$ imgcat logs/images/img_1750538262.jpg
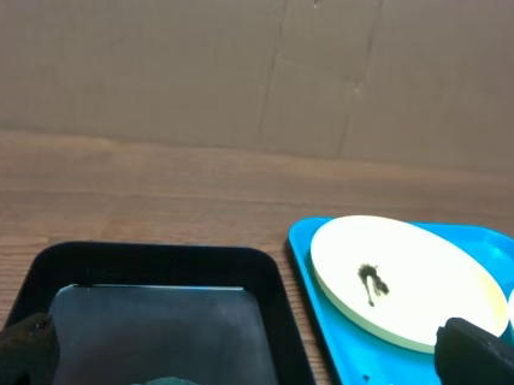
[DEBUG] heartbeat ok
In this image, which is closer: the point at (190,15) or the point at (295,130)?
the point at (190,15)

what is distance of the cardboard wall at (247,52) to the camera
about 56.6 cm

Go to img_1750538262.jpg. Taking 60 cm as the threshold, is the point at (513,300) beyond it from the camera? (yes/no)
no

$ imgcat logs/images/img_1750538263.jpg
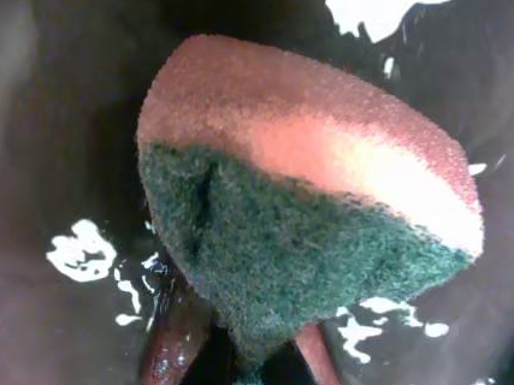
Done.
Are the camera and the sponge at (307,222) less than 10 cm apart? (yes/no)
yes

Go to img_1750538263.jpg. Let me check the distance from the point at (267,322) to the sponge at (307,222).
about 2.1 cm

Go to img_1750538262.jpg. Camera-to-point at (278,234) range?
about 44.0 cm

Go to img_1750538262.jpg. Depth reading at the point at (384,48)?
about 60.2 cm

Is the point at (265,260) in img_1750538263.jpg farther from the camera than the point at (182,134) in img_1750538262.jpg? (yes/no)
no

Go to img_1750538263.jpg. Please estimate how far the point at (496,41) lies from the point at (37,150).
about 10.0 cm

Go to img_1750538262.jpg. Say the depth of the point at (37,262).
about 27.3 cm

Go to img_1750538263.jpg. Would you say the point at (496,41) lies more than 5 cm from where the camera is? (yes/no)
yes

